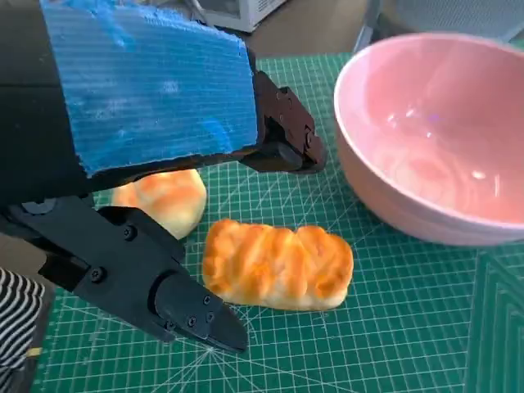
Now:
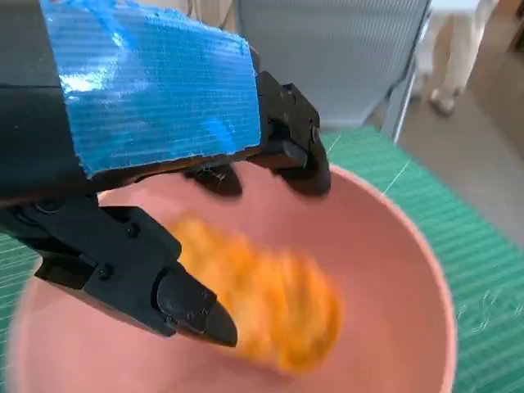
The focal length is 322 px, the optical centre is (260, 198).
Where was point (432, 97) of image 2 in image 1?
out of view
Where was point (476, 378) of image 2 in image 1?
out of view
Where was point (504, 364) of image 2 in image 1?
out of view
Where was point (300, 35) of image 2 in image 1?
out of view
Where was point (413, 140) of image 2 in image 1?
out of view
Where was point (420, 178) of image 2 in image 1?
out of view
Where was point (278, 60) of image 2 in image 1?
out of view
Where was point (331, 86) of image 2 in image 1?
out of view
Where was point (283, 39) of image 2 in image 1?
out of view
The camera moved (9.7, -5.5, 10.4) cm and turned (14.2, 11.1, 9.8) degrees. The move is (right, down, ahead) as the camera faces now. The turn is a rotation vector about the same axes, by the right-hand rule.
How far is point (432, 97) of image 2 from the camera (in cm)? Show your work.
Same point in image 1: out of view, so can't triangulate
Estimated depth ≈ 196.1 cm
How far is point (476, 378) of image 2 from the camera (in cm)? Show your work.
Same point in image 1: out of view, so can't triangulate
Estimated depth ≈ 20.9 cm
